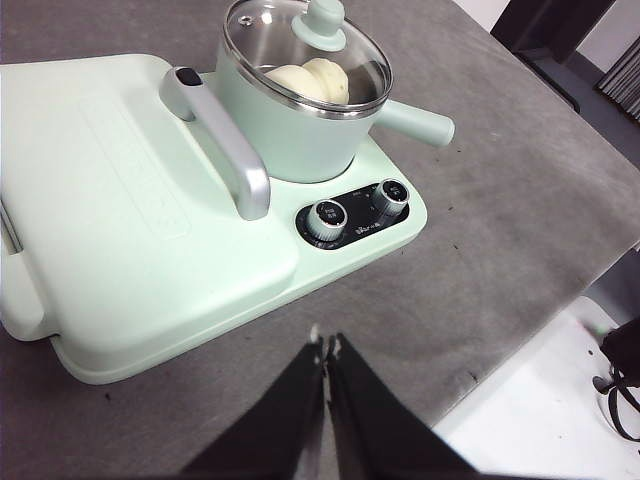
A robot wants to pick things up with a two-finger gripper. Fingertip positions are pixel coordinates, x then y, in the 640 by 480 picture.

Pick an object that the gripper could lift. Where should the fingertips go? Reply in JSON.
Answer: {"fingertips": [[187, 174], [273, 168]]}

